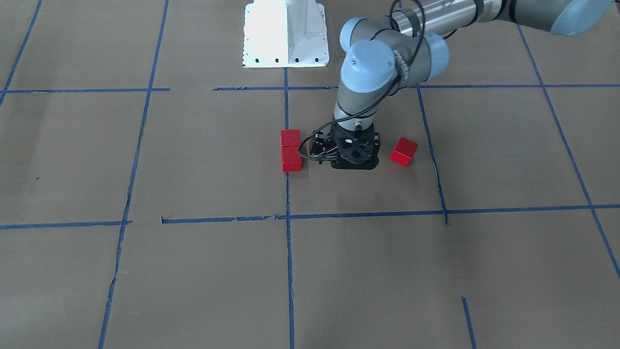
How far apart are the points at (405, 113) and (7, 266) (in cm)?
105.9
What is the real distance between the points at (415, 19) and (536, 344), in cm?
74.5
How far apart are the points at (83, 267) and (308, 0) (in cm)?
90.7
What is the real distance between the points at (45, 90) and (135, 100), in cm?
25.7
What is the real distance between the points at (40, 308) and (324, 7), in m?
1.144
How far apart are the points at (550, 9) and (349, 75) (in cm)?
47.0
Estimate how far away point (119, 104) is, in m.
0.952
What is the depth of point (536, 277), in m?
0.802
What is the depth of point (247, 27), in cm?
103.7
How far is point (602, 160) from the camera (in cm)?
93.8
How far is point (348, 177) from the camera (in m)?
0.886
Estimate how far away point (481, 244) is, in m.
0.831
